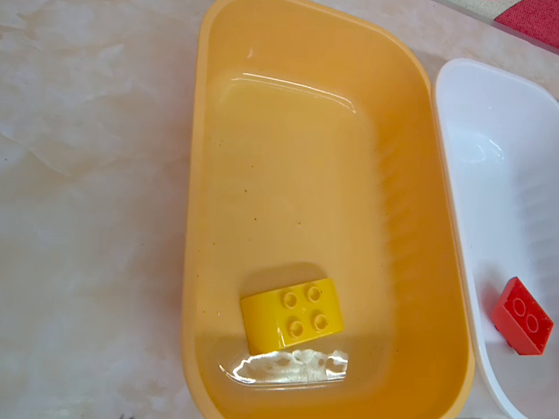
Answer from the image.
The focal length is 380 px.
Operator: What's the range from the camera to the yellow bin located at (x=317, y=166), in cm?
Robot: 29.1 cm.
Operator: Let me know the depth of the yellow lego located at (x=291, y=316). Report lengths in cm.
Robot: 22.9 cm.
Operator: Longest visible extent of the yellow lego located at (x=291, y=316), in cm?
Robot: 5.9 cm.
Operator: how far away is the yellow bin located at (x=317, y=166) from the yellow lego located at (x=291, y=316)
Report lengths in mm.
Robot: 112 mm.
